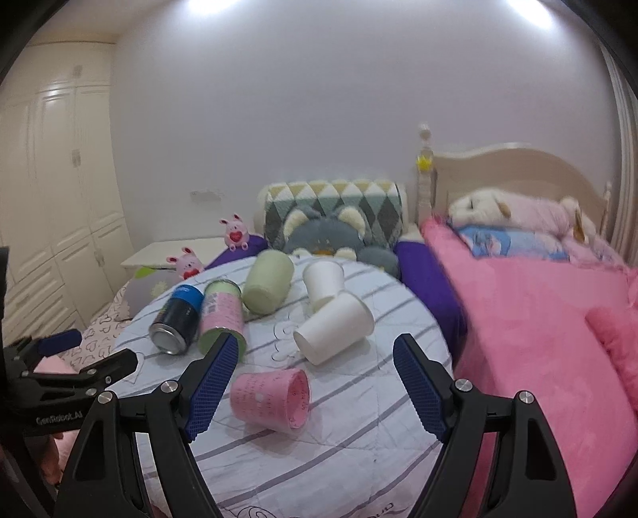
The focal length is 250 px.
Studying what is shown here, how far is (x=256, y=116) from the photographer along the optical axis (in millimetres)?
1125

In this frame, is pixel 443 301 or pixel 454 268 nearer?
pixel 443 301

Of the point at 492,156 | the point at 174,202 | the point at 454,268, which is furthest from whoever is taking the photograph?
the point at 174,202

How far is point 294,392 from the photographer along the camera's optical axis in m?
0.212

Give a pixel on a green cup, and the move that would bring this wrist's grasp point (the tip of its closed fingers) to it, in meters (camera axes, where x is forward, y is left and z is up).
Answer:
(267, 287), offset (0.257, 0.076, 0.014)

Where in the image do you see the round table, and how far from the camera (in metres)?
[359, 450], 0.189 metres

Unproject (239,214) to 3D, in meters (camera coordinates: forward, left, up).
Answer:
(1.444, 0.466, 0.359)

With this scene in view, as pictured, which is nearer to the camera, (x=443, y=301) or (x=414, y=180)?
(x=443, y=301)

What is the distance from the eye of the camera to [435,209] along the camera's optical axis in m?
1.175

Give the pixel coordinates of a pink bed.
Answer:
(538,318)

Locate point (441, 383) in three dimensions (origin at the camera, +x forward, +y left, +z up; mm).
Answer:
(77, -47, -41)

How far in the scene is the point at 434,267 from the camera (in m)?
0.796

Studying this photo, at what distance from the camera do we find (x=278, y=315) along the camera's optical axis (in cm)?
39.9

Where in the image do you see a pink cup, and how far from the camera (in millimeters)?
(273,398), 195 millimeters

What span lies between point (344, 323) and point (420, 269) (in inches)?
23.60

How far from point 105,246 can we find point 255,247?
1465 mm

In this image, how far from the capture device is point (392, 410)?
8.90 inches

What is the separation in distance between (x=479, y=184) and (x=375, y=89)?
74.0 centimetres

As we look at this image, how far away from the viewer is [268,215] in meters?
1.190

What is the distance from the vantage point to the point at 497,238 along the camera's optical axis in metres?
0.851

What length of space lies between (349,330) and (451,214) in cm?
104.4
